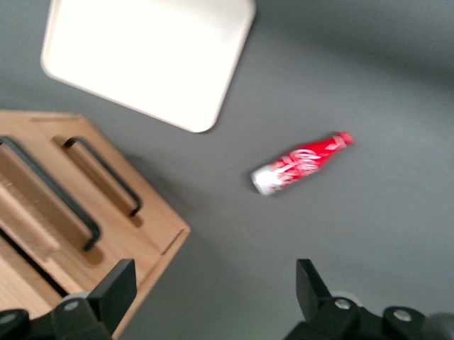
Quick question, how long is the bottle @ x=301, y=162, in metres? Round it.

0.20 metres

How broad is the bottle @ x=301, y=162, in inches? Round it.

2 inches

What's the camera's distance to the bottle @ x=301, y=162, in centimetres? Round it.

50 centimetres

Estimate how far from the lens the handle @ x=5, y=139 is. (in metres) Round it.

0.31 metres

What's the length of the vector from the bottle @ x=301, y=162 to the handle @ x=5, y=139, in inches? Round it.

17 inches

